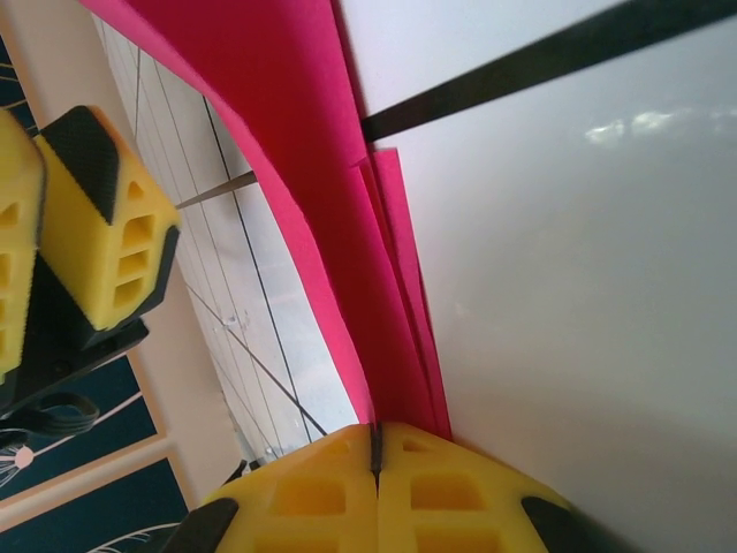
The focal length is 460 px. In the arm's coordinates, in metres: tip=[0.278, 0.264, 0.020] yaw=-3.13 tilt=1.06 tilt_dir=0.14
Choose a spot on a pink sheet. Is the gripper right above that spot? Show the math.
Pink sheet: at (267, 62)
Where the gripper would land: (420, 428)
Error right in the image ≈ -0.025 m
Error up in the image ≈ 0.070 m
Image right, in the arm's axes = (cos(yaw), sin(yaw)) = (cos(-3.13), sin(-3.13)) = (-1.000, -0.012)
Image up, in the arm's axes = (-sin(yaw), cos(yaw)) = (0.012, -1.000)
Move = error right × image right + error up × image up = -0.025 × (-1.000, -0.012) + 0.070 × (0.012, -1.000) = (0.026, -0.070) m
New position = tip + move = (0.278, 0.264) + (0.026, -0.070) = (0.304, 0.194) m
Distance to move = √(0.026² + (-0.070)²) = 0.075 m
Lined up (within 0.02 m)? 0.075 ≥ 0.02, so no
